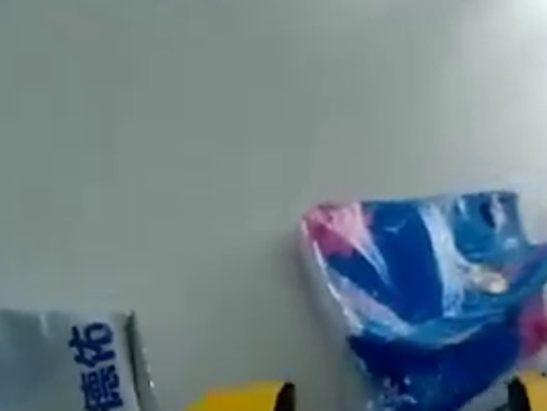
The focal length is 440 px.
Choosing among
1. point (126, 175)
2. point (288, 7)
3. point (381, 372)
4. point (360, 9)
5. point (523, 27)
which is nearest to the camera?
point (381, 372)

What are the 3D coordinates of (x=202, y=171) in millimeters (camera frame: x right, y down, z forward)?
(-31, -14, 185)

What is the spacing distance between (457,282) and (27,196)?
0.603ft

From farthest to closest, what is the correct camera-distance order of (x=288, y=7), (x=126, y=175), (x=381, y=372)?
(x=288, y=7), (x=126, y=175), (x=381, y=372)

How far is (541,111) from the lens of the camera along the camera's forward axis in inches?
11.48

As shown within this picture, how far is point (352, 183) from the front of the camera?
20.3 centimetres

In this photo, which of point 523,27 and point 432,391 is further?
point 523,27

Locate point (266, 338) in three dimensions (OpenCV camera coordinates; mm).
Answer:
(-4, 49, 160)

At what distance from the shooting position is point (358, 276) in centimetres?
16.7

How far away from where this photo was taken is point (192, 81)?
8.04 inches

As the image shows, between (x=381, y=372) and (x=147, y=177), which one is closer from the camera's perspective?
(x=381, y=372)

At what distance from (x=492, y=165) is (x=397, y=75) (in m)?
0.082

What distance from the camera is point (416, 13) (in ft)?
0.970

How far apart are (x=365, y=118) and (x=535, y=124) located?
155 millimetres

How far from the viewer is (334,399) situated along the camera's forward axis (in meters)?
0.154

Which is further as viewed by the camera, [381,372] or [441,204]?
[441,204]

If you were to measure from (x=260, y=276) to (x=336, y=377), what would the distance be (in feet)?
0.161

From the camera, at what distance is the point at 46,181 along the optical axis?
162 mm

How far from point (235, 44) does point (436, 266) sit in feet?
0.501

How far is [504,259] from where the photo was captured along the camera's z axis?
18.7 centimetres

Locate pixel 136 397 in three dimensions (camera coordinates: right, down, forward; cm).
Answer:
(-4.5, 5.7, 12.0)

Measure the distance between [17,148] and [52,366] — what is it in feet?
0.301

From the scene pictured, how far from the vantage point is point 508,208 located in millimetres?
208
